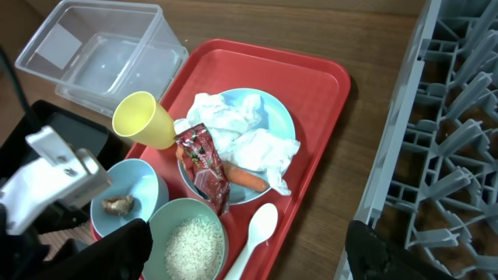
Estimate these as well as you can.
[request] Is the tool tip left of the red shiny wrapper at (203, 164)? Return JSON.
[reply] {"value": false}
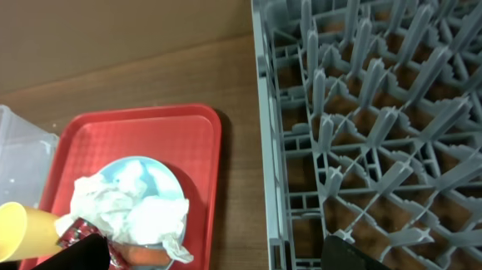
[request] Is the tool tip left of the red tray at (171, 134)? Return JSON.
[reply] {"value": false}
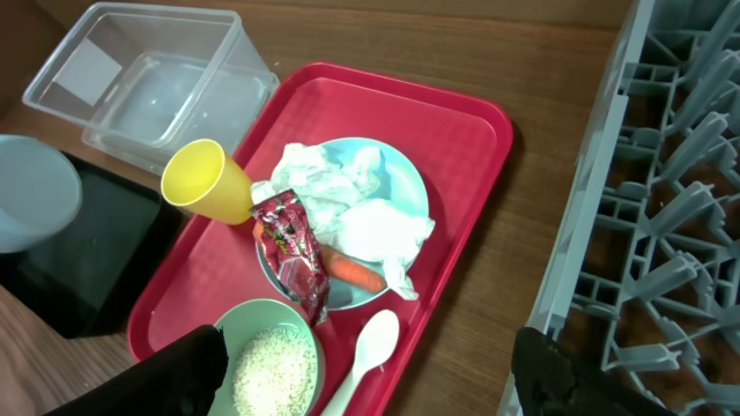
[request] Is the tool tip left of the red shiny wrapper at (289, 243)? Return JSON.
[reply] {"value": false}
